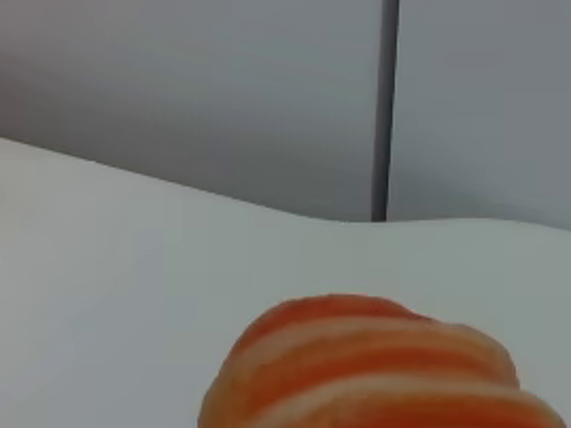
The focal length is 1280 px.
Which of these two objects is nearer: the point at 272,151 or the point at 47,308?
the point at 47,308

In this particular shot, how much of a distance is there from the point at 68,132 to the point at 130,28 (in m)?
0.047

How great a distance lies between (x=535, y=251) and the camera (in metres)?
0.321

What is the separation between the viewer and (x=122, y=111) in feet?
1.304

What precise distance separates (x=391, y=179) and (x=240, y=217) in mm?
51

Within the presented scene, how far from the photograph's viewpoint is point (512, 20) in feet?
1.071

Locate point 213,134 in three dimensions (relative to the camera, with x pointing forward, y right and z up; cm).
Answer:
(38.5, -2.2, 2.4)

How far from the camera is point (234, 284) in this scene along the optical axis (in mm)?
303

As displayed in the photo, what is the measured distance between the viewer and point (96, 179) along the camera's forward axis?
13.89 inches

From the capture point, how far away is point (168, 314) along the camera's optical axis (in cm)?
29.2

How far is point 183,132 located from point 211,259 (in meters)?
0.084

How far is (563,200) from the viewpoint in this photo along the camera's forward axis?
34.1cm

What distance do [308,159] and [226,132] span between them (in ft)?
0.091

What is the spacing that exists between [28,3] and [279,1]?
8.7 cm

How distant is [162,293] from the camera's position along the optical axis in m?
0.301

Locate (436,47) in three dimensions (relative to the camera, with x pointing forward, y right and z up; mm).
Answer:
(338, 39, 43)

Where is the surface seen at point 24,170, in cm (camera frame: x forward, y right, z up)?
(35.8, -7.3, 1.2)

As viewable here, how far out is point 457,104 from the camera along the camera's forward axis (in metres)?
0.343

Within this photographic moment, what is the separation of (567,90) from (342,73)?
0.062 metres

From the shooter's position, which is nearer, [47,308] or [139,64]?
[47,308]
